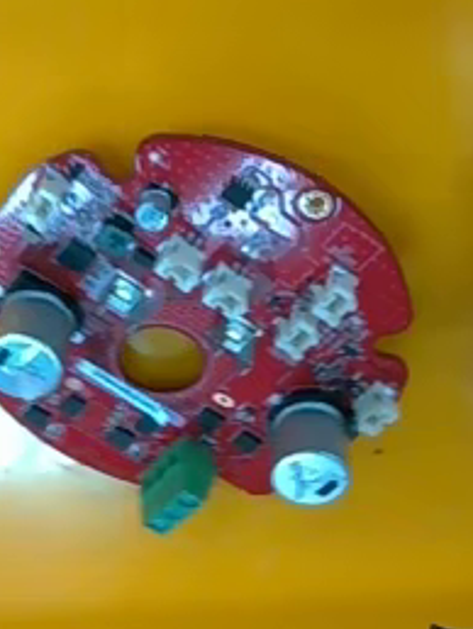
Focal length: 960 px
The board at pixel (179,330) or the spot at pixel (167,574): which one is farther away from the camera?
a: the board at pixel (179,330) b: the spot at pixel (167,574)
b
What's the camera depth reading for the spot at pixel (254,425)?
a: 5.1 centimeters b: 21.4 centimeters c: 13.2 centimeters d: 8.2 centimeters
b
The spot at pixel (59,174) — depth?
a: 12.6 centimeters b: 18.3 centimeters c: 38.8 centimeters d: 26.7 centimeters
b
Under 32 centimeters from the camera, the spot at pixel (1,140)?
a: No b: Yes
b
